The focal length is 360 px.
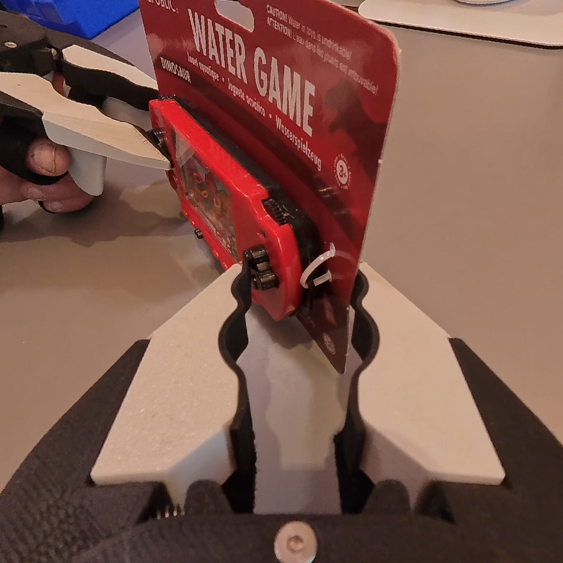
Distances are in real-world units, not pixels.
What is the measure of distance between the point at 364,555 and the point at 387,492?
1.2cm

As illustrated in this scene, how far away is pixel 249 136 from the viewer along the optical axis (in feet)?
0.527

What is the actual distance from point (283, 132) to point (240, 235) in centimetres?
4.9

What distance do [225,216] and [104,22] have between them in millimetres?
536

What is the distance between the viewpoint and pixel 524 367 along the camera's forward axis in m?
0.162

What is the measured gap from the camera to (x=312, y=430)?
0.172 m

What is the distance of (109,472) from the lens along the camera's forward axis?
0.204 feet

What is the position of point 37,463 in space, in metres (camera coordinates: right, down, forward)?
(-0.043, 0.032, 0.064)

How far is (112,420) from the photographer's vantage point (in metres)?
0.072

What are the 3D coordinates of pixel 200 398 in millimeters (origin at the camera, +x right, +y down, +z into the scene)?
(-17, 25, 76)

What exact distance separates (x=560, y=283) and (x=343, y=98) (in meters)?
0.160

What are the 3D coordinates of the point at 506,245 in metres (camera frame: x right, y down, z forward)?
(0.130, -0.020, 0.200)

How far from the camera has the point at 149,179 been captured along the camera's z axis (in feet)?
1.047

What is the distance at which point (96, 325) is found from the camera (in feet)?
0.797

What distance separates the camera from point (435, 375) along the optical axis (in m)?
0.079

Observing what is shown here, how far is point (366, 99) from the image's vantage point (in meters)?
0.093
